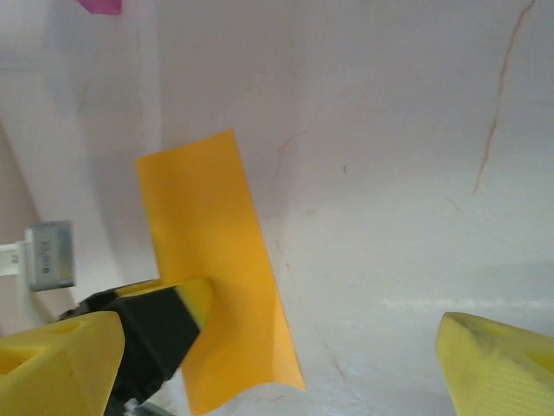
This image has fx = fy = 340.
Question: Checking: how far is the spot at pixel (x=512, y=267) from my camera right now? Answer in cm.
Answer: Roughly 13.5 cm.

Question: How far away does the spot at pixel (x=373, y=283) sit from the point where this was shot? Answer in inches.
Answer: Around 7.2 in.

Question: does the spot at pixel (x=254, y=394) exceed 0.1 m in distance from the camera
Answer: Yes

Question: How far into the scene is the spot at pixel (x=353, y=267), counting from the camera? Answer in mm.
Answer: Somewhere near 188 mm.

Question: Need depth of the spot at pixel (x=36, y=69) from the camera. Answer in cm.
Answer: About 44.7 cm from the camera.

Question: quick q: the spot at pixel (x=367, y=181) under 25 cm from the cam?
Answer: Yes

